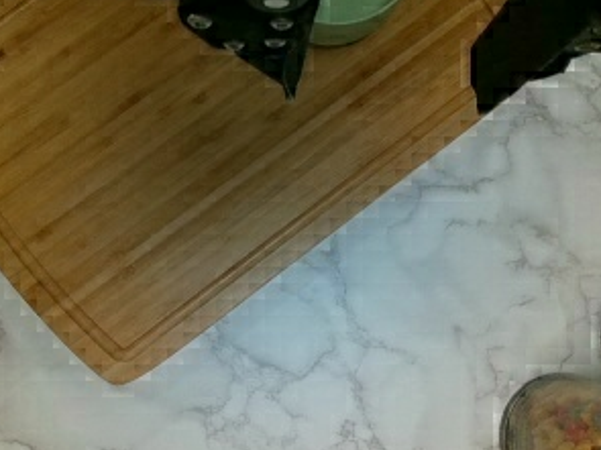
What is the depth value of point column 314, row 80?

461 mm

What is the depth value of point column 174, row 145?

453 mm

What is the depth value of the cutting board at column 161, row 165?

452 mm

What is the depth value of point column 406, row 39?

467 mm

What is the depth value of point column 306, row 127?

460 mm

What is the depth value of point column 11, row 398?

452 mm

